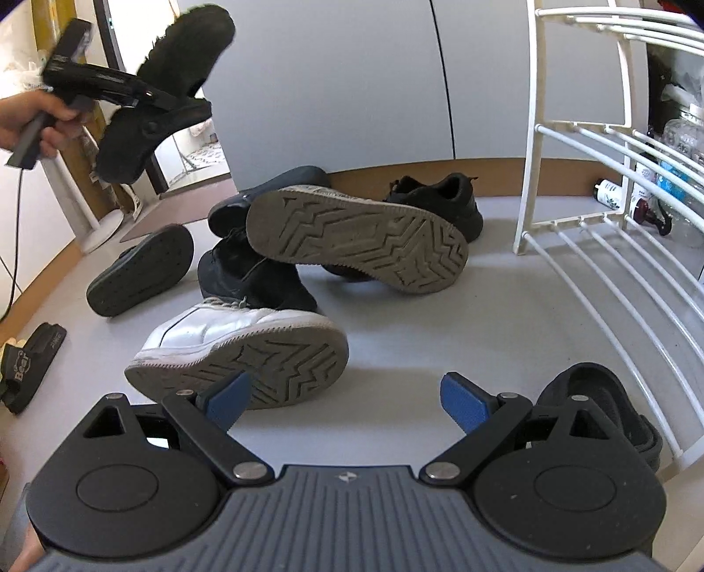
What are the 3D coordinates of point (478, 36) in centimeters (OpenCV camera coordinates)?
(22.8, -46.2, 40.2)

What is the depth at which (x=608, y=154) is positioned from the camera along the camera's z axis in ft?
1.568

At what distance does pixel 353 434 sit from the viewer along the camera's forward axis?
12.35 inches

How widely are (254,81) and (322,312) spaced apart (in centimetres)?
47.6

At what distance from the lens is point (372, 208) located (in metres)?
0.365

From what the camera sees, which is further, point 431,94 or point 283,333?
point 431,94

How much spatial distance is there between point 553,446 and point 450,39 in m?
0.621

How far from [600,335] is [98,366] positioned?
32.16 inches

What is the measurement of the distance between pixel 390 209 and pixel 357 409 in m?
0.228

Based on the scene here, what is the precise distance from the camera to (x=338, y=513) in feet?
0.151

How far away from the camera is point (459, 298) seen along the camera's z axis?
1.405ft

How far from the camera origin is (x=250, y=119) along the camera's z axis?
57.8cm

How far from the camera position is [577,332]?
1.100 feet

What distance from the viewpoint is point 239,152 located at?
0.632 metres

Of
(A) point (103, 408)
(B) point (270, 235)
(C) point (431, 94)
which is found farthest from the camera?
(C) point (431, 94)

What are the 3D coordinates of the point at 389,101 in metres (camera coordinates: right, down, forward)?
(0.074, -0.365, 0.524)

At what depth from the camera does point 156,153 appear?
120.2 cm

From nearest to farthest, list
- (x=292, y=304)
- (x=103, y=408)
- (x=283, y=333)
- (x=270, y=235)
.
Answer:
(x=103, y=408) < (x=283, y=333) < (x=270, y=235) < (x=292, y=304)

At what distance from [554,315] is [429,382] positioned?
0.194 meters

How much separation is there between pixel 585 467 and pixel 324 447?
295mm

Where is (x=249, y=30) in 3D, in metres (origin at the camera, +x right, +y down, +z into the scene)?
(-0.190, -0.507, 0.441)

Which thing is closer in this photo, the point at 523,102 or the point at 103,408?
the point at 103,408
